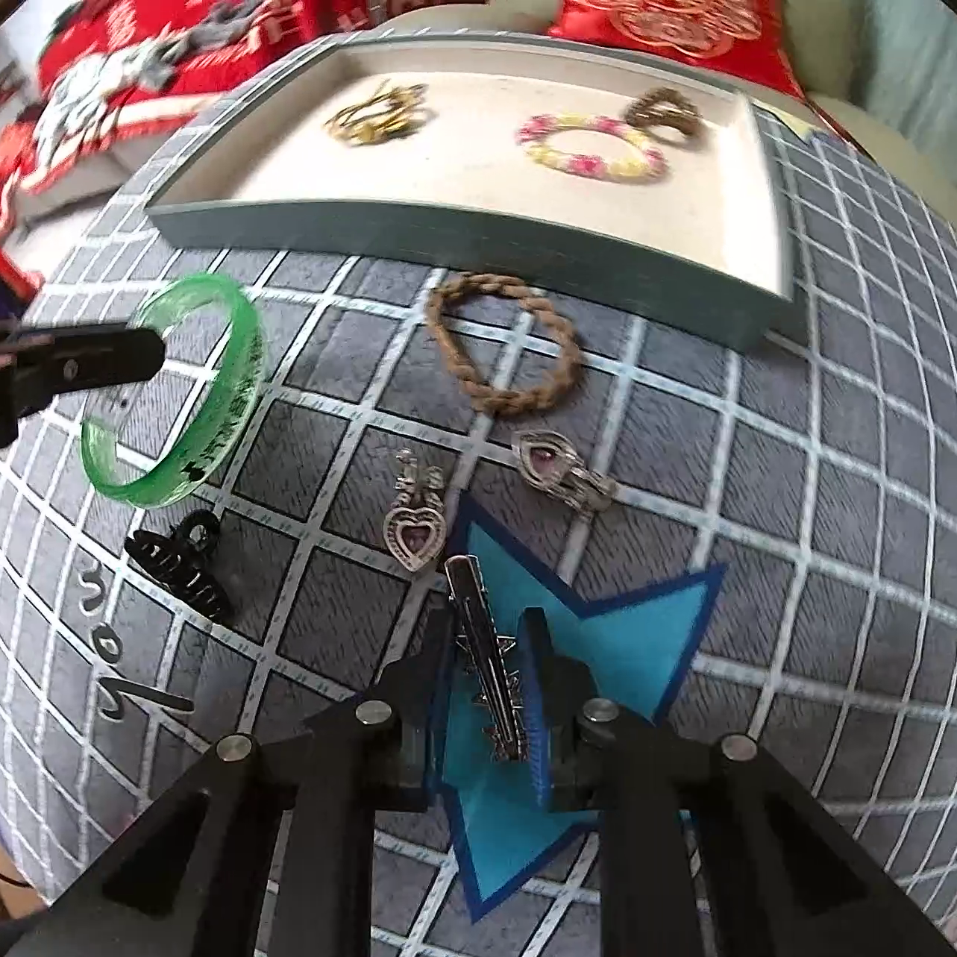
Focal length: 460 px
Question: Which is it in the photo: is the silver hair clip seen at (550, 462) up or down from the metal hair clip seen at (488, 651)?
a) down
b) up
Answer: b

Question: Someone wants to drag the felt star seen at (637, 641) to the metal hair clip seen at (488, 651). Do they drag it right or left in the picture?
a) right
b) left
Answer: b

Question: Would the silver hair clip seen at (550, 462) be narrow enough to fit between fingers spread 0.03 meters apart?
a) No
b) Yes
Answer: b

Question: What vertical direction in the picture is the felt star seen at (637, 641) from the silver hair clip seen at (550, 462), up or down?
a) down
b) up
Answer: a

